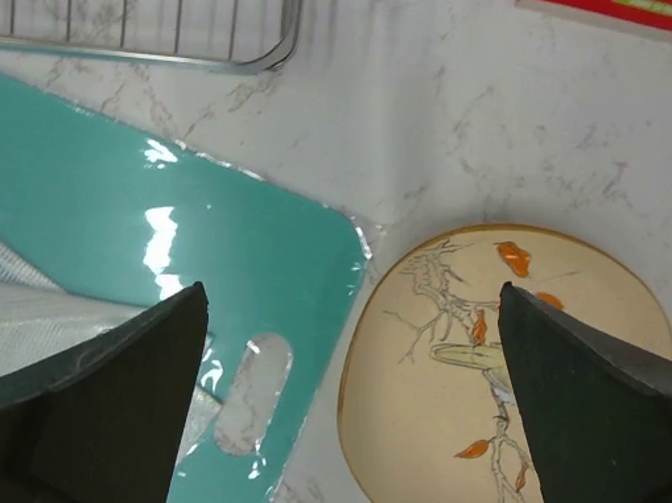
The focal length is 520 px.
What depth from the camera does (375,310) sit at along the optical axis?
0.303m

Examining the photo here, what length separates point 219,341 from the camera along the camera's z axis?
324mm

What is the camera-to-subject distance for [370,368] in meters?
0.310

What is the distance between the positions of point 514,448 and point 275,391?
153mm

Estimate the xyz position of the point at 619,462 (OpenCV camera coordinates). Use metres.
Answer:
(0.045, 0.034, 0.081)

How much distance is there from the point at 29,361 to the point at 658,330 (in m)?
0.377

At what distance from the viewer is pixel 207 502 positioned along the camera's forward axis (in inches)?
13.30

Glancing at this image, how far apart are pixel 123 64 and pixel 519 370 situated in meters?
0.283

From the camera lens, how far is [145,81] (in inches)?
12.03

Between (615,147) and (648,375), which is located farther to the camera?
(615,147)

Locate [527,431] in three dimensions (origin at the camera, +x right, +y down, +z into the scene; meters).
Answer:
(0.047, 0.044, 0.126)

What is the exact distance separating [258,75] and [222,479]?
0.252 metres

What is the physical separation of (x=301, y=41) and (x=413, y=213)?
0.122m

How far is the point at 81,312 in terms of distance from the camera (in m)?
0.318

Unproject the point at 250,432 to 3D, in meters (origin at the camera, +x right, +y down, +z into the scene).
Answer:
(-0.054, 0.113, 0.332)

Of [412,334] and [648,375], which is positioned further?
[412,334]

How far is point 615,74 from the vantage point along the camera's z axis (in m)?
0.299

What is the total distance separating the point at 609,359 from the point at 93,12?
0.327 m

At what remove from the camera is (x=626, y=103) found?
30.1cm

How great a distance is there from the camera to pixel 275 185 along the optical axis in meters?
0.312
